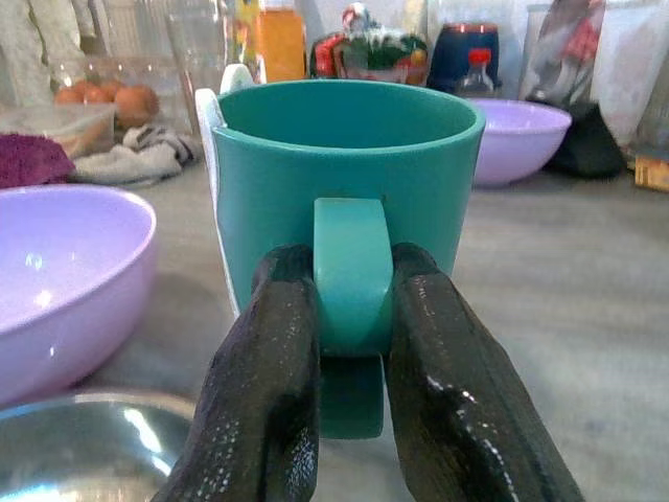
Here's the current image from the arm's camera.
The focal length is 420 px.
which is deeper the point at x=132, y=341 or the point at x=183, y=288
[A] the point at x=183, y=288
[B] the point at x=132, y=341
A
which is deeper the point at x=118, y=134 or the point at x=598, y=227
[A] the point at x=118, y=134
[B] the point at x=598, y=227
A
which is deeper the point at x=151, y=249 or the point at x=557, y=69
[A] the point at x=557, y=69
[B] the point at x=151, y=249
A
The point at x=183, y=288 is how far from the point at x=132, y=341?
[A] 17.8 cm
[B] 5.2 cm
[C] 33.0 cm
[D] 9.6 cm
B
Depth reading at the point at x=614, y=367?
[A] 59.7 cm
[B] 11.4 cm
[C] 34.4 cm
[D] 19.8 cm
D
